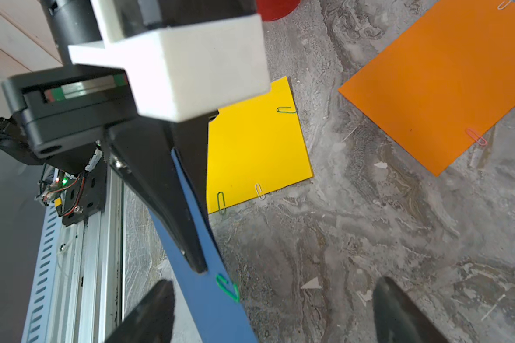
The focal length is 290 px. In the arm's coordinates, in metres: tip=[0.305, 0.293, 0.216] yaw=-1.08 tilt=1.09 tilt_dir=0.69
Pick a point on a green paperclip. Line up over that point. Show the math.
Green paperclip: pixel (224, 282)
Going straight down, the gripper lands at: (360, 325)
Offset right in the image ≈ -0.043 m
Offset up in the image ≈ 0.011 m
Image right, in the arm's axes = (cos(yaw), sin(yaw)) = (cos(-1.08), sin(-1.08)) = (0.471, -0.882)
Image up, in the arm's axes = (-sin(yaw), cos(yaw)) = (0.882, 0.471)
Move = offset right × image right + offset up × image up = -0.043 × (0.471, -0.882) + 0.011 × (0.882, 0.471) = (-0.011, 0.043) m
Goal = tip + move = (0.305, 0.293) + (-0.011, 0.043) = (0.294, 0.336) m
Length of the move = √((-0.011)² + 0.043²) = 0.044 m
Lined up before moving (within 0.02 m)? 0.044 ≥ 0.02, so no
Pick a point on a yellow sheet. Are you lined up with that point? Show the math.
Yellow sheet: pixel (256, 140)
Going straight down, the gripper lands at: (360, 325)
Offset right in the image ≈ -0.107 m
Offset up in the image ≈ 0.197 m
Image right, in the arm's axes = (cos(yaw), sin(yaw)) = (cos(-1.08), sin(-1.08)) = (0.471, -0.882)
Image up, in the arm's axes = (-sin(yaw), cos(yaw)) = (0.882, 0.471)
Move = offset right × image right + offset up × image up = -0.107 × (0.471, -0.882) + 0.197 × (0.882, 0.471) = (0.123, 0.187) m
Goal = tip + move = (0.305, 0.293) + (0.123, 0.187) = (0.428, 0.480) m
Length of the move = √(0.123² + 0.187²) = 0.224 m
Lined up (within 0.02 m)? 0.224 ≥ 0.02, so no
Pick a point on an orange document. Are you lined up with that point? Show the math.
Orange document: pixel (481, 49)
Going straight down, the gripper lands at: (360, 325)
Offset right in the image ≈ 0.173 m
Offset up in the image ≈ 0.249 m
Image right, in the arm's axes = (cos(yaw), sin(yaw)) = (cos(-1.08), sin(-1.08)) = (0.471, -0.882)
Image up, in the arm's axes = (-sin(yaw), cos(yaw)) = (0.882, 0.471)
Move = offset right × image right + offset up × image up = 0.173 × (0.471, -0.882) + 0.249 × (0.882, 0.471) = (0.301, -0.035) m
Goal = tip + move = (0.305, 0.293) + (0.301, -0.035) = (0.606, 0.258) m
Length of the move = √(0.301² + (-0.035)²) = 0.303 m
Lined up (within 0.02 m)? 0.303 ≥ 0.02, so no
